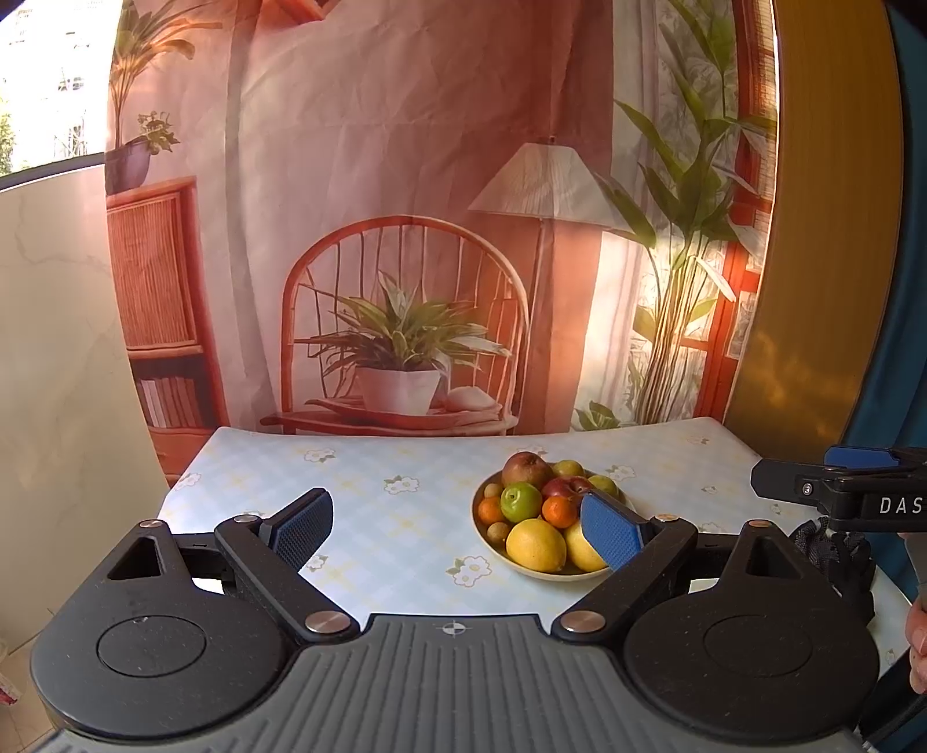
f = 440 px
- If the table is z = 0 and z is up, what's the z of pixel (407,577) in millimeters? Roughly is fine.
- around 0 millimeters
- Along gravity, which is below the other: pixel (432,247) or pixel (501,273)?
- pixel (501,273)
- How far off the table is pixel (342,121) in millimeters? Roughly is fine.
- around 465 millimeters
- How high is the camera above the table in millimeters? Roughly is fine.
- around 349 millimeters
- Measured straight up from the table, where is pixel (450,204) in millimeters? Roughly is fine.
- around 335 millimeters
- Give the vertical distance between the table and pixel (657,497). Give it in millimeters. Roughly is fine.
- around 0 millimeters
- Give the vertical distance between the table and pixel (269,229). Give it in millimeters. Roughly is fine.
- around 304 millimeters
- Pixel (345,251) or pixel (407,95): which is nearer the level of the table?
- pixel (345,251)
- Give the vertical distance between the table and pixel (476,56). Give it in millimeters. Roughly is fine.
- around 575 millimeters
